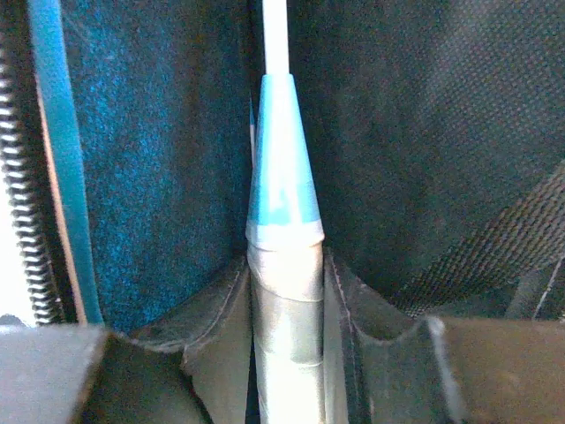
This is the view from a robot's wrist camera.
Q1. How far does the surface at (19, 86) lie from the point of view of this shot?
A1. 6.6 cm or so.

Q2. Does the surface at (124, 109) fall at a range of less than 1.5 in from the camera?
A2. No.

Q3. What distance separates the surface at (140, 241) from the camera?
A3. It's roughly 10.0 cm from the lens.

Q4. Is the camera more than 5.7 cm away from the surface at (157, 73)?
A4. Yes.

